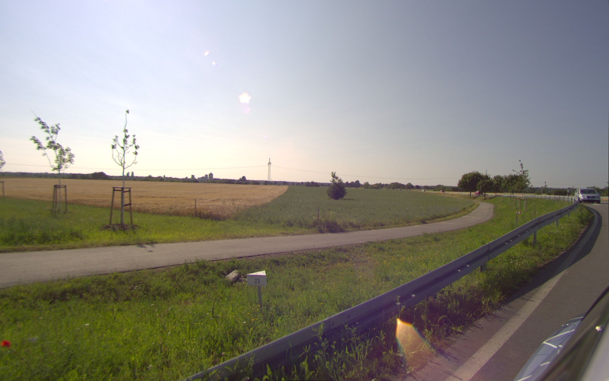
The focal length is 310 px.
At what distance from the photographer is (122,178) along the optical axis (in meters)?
13.7

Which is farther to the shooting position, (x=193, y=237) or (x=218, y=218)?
(x=218, y=218)

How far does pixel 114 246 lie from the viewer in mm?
9290

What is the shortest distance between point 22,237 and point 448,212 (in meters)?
37.2

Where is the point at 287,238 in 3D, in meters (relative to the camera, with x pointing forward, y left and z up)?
(12.65, 0.52, -2.00)

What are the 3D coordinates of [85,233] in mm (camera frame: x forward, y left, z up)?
(11115, 7584, -1568)

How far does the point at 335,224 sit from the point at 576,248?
1074cm

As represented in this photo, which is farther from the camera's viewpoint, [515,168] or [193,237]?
[515,168]

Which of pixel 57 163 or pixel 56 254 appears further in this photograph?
pixel 57 163

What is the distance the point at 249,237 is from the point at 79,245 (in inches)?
219

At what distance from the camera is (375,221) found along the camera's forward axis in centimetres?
2115

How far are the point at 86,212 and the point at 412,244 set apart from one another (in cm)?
1982

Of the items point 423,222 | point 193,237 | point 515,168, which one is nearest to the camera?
point 193,237

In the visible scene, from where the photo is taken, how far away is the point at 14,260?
286 inches

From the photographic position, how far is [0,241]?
8.96 m

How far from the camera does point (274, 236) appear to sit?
43.7ft

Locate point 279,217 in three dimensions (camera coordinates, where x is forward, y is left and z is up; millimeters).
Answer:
(18682, 1245, -1781)

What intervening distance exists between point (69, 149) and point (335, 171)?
60.2 metres

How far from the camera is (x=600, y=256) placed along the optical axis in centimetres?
690

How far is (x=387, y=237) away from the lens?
14593 mm

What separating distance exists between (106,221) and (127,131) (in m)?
4.34

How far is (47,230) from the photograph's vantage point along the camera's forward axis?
397 inches

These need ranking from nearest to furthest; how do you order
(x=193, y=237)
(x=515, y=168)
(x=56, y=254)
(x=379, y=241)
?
(x=56, y=254)
(x=193, y=237)
(x=379, y=241)
(x=515, y=168)
